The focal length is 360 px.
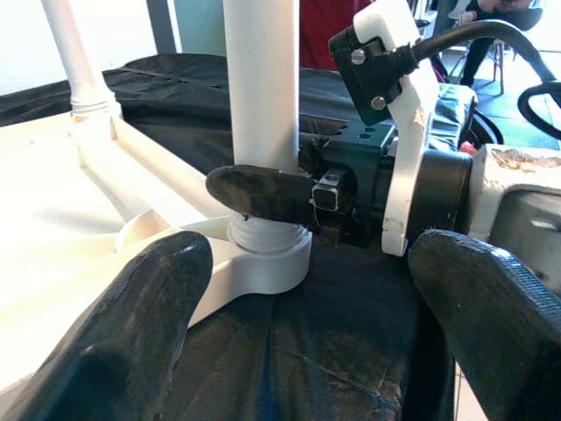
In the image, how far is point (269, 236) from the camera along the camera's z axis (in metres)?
0.200

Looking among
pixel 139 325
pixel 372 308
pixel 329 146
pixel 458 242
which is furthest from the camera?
pixel 372 308

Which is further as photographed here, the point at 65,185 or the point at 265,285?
the point at 65,185

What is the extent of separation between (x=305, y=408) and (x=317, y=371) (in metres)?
0.020

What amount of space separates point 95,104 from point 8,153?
0.102 metres

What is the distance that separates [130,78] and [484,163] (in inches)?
24.14

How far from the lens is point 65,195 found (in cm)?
29.7

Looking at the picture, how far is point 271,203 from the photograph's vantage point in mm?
175

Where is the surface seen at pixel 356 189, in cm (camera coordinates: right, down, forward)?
(3.4, -1.2, 16.9)

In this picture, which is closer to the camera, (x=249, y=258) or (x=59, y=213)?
(x=249, y=258)

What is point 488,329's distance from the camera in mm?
71

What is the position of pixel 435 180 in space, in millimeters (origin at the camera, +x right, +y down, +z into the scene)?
(64, -15, 152)

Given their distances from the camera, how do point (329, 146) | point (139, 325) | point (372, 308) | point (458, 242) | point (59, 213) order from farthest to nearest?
point (59, 213) → point (372, 308) → point (329, 146) → point (458, 242) → point (139, 325)

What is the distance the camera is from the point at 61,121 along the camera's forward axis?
1.291 feet

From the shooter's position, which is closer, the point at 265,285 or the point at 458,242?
the point at 458,242

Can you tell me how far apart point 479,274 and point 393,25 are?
98 millimetres

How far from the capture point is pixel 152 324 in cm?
6.6

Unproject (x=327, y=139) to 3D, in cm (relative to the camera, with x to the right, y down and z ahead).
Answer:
(2.2, -3.8, 18.2)

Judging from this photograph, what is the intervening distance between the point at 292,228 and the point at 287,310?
52 millimetres

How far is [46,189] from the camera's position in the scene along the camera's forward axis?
30.5 cm

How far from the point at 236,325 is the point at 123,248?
0.080m

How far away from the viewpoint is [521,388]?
63mm

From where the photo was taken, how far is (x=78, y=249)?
0.758 feet
